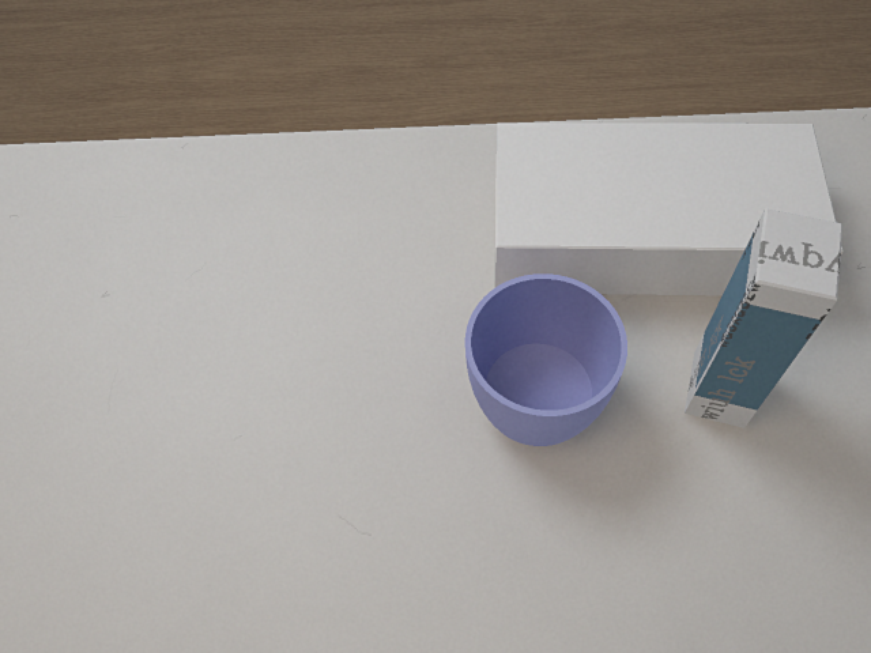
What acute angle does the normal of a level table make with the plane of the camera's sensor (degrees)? 61 degrees
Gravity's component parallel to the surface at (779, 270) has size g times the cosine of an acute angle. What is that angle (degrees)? 90 degrees
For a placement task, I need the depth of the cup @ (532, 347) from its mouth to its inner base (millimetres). 45 mm
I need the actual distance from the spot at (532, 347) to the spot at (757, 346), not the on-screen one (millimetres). 104 mm
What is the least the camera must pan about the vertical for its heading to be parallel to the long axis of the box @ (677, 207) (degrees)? 83 degrees
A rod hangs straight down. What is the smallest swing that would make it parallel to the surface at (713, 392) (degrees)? 0 degrees
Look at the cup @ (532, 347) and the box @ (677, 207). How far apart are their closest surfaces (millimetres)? 20 mm
